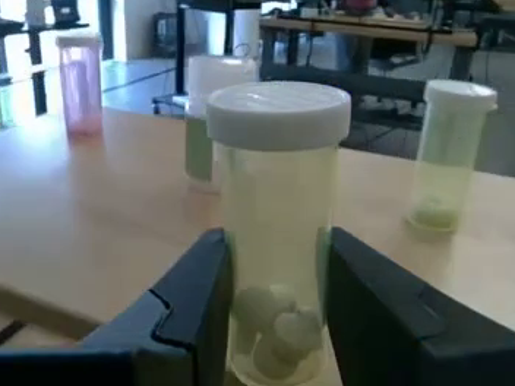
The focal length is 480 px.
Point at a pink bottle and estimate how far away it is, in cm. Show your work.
Pixel: (79, 47)
Edges: (78, 36), (81, 135)
Apparent size = sqrt((81 - 78)^2 + (135 - 36)^2) = 99 px
Real size: about 5.9 cm
Depth = focal length * real size / apparent size = 480 * 5.9 / 99 = 28.6 cm
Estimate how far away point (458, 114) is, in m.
0.185
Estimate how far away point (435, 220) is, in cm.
20.6
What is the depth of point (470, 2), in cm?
296.0
